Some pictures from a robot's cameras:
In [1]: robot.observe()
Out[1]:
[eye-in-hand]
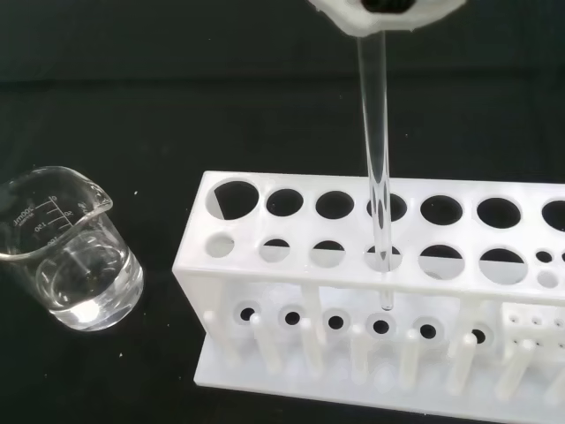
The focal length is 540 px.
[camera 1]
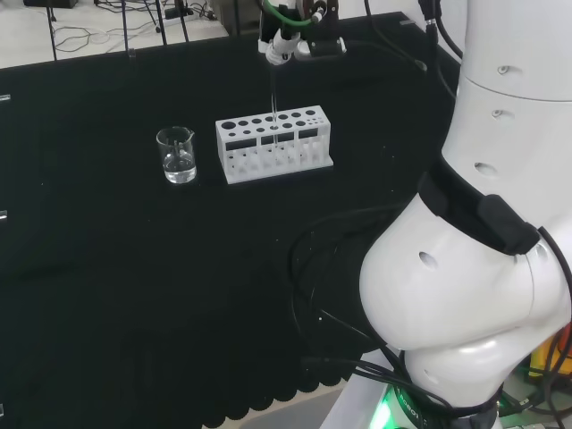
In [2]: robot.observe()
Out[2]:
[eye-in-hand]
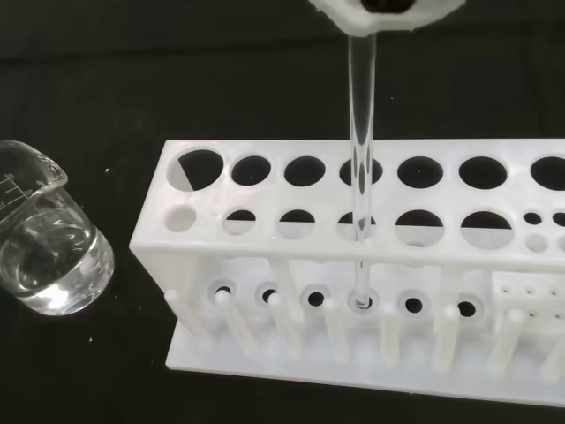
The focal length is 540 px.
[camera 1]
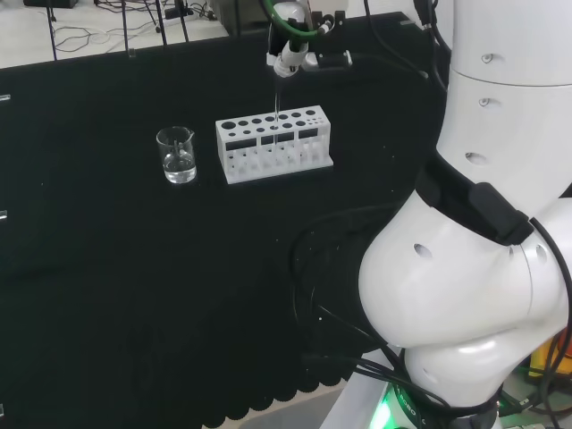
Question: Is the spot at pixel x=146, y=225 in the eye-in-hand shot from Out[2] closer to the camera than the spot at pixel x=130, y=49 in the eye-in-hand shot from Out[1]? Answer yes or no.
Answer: yes

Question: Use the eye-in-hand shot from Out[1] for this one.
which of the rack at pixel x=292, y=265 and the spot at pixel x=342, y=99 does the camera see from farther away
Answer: spot at pixel x=342, y=99

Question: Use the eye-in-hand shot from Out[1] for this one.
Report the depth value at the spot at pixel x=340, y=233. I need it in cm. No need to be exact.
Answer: 29

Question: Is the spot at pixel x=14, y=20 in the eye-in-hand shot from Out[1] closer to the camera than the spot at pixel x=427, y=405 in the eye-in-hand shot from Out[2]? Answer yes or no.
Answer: no

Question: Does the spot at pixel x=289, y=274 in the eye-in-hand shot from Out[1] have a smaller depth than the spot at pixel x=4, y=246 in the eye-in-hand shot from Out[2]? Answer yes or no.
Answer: yes

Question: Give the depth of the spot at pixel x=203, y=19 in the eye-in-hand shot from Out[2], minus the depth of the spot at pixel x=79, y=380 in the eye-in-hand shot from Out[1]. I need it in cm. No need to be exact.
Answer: 16

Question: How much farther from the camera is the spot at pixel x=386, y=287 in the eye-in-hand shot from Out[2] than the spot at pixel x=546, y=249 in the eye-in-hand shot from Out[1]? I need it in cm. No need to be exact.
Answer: 5

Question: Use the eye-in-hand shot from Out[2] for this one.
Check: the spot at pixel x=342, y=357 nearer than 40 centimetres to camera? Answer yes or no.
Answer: yes

